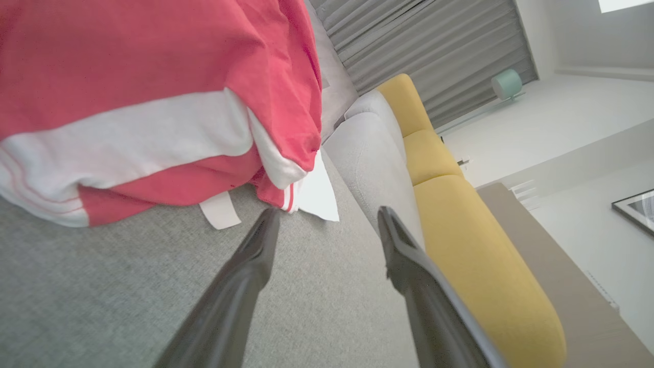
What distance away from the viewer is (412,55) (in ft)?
10.472

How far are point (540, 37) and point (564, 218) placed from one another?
2.641m

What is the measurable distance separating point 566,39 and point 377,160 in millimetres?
3560

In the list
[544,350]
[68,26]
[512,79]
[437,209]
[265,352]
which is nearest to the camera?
[68,26]

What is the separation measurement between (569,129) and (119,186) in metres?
2.674

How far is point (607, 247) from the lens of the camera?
1.263m

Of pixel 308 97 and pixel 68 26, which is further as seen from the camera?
pixel 308 97

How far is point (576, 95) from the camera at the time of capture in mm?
2242

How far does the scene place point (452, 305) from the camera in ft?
0.210

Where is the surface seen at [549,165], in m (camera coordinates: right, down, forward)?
(1.537, -0.211, 1.686)

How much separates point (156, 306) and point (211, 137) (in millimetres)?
92

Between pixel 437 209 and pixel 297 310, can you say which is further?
pixel 437 209

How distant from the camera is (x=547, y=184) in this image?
1736 millimetres

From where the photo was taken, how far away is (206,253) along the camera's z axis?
155mm

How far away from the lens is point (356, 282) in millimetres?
297

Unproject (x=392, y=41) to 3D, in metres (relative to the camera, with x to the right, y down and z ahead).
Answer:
(0.826, -1.981, 3.158)

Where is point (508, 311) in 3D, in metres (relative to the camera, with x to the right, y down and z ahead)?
(0.549, 0.351, 0.739)

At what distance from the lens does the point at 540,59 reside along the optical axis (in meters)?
2.959

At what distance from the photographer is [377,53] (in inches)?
127.81

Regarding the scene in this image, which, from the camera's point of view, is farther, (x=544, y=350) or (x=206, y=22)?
(x=544, y=350)

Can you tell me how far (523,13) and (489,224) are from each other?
10.579ft

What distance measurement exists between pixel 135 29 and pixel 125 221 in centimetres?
8.9

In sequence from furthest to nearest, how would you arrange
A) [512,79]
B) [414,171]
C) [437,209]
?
[512,79] → [414,171] → [437,209]
